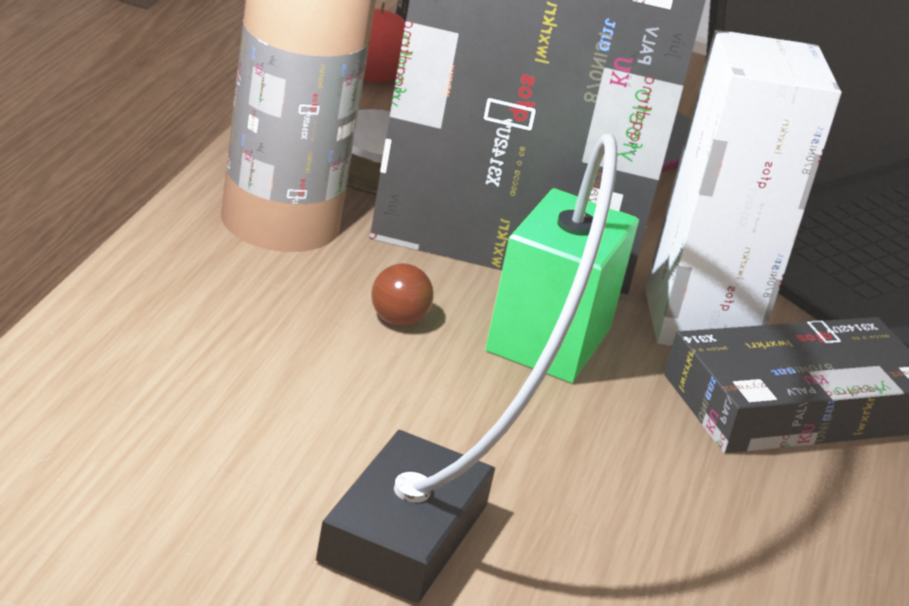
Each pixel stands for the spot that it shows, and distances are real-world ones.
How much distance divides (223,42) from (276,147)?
7.425 ft

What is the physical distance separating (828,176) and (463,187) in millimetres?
368

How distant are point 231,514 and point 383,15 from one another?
618 millimetres

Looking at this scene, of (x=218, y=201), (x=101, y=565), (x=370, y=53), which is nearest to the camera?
(x=101, y=565)

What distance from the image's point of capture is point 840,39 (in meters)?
1.430

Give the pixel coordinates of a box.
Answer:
[793, 383]

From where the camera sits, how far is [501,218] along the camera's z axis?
4.192 ft

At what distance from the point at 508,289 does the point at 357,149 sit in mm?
233

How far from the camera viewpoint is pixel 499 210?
1275mm

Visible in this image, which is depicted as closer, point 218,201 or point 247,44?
point 247,44

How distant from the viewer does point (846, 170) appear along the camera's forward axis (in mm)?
1488

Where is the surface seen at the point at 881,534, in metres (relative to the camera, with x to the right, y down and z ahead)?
(0.267, 0.145, 1.106)

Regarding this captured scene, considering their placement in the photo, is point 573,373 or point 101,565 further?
point 573,373

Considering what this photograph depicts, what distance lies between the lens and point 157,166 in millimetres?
2972

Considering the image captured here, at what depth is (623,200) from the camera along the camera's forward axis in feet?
4.113

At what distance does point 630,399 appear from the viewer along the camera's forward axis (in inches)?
46.70

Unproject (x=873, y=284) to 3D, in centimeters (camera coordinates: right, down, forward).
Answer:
(32.0, -1.4, 135.3)

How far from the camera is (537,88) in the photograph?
1.222 metres
